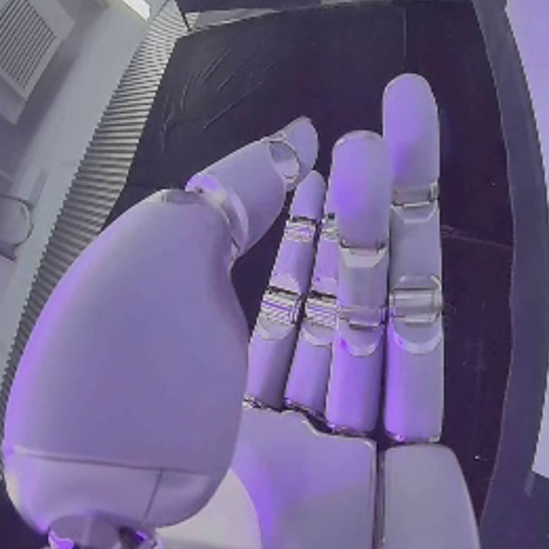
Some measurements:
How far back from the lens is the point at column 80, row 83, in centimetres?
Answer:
156.6
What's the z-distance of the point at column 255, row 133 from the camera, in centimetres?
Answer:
96.6
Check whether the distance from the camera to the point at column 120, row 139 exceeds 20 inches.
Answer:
Yes.
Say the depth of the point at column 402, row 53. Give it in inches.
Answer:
33.3
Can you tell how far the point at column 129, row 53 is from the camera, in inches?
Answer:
64.6
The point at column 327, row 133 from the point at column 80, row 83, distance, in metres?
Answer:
1.860
